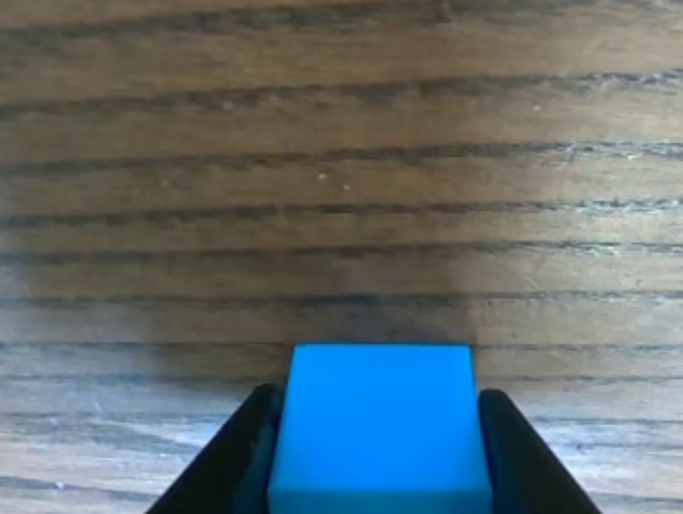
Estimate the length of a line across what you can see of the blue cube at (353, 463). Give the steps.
True size ≈ 2.5 cm
Opposite edges: (274, 463), (485, 463)
Size in the image = 485 - 274 = 211 px
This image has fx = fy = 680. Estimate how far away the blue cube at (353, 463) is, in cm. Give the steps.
Distance from the camera = focal length · true size / size in the image = 680 · 2.5 / 211 = 8.1 cm
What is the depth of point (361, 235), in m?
0.093
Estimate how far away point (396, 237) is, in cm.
9.3
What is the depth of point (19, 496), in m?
0.115
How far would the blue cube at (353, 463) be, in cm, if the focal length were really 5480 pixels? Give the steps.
Distance from the camera = focal length · true size / size in the image = 5480 · 2.5 / 211 = 64.9 cm
